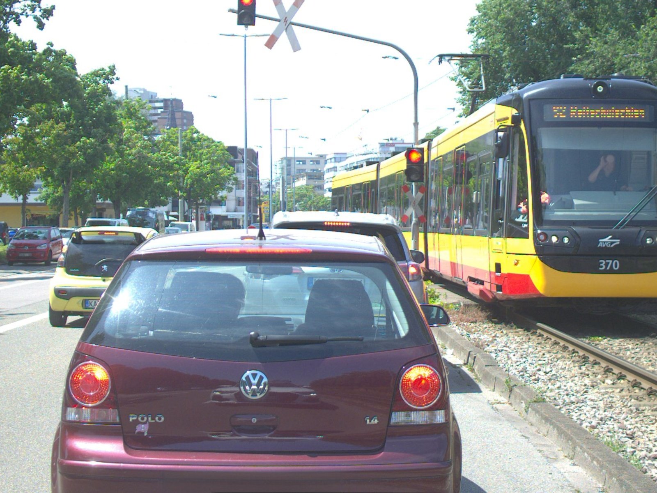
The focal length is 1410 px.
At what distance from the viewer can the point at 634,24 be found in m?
68.9

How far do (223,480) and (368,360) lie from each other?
2.27 feet

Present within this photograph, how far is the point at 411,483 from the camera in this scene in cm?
517

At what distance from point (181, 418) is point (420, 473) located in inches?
35.7

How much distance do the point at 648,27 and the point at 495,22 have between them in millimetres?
8728

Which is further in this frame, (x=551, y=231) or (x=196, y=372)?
(x=551, y=231)

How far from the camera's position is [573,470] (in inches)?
355

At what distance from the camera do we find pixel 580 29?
7137 cm

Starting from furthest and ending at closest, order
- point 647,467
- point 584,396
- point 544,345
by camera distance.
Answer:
point 544,345 > point 584,396 > point 647,467

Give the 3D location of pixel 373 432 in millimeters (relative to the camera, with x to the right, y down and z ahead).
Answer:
(165, 682, 5204)

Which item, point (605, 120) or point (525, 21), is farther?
point (525, 21)

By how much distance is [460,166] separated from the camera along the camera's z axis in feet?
90.8

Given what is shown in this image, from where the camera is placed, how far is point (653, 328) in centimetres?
1996

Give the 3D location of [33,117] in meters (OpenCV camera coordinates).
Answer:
(-11.89, -5.16, 56.66)

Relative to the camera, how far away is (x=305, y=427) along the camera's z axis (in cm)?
517

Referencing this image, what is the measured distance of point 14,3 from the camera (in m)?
55.8

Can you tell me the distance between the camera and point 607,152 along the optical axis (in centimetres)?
2011

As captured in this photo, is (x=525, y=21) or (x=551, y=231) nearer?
(x=551, y=231)

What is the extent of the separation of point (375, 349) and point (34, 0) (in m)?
48.7

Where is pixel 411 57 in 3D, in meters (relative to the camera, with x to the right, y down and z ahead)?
(2.18, -4.95, 37.13)

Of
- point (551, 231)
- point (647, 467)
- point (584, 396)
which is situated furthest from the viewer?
point (551, 231)

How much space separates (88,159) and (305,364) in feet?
216

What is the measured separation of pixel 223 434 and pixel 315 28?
25214 mm
